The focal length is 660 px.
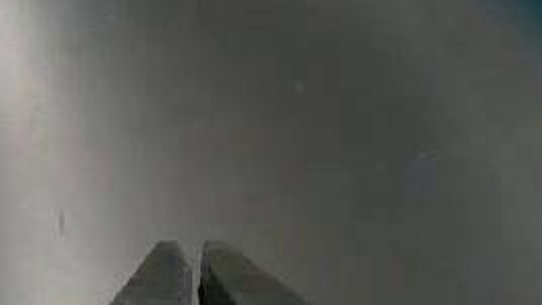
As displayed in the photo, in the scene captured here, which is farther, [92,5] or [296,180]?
[92,5]

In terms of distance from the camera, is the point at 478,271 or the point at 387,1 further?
the point at 387,1

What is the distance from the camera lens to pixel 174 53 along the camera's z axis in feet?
0.79

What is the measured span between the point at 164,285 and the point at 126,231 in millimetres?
128

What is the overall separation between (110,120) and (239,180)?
5.0cm

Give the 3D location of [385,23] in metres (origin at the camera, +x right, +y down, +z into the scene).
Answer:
(0.040, -0.047, 0.252)

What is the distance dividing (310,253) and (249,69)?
0.230 ft

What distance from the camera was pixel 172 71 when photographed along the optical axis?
0.780 ft

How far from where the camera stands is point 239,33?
0.25 meters

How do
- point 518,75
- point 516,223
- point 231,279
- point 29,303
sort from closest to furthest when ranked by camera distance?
point 231,279 < point 29,303 < point 516,223 < point 518,75

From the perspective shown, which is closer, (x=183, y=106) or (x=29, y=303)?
(x=29, y=303)

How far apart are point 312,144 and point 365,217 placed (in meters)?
0.03

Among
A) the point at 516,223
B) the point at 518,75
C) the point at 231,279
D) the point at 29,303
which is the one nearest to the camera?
the point at 231,279

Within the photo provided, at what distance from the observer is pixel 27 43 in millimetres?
240

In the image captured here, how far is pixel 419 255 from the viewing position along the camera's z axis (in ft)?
0.70

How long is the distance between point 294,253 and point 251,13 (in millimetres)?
94

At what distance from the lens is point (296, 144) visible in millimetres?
228

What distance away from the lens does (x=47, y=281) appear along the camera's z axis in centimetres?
20.0

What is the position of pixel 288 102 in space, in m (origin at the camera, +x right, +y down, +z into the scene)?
(0.005, -0.018, 0.235)

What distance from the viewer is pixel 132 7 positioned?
25.0cm

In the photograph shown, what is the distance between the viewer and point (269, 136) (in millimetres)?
229

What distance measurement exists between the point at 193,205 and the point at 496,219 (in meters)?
0.09

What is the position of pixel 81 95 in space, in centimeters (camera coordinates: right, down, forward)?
(-6.8, -2.1, 23.1)
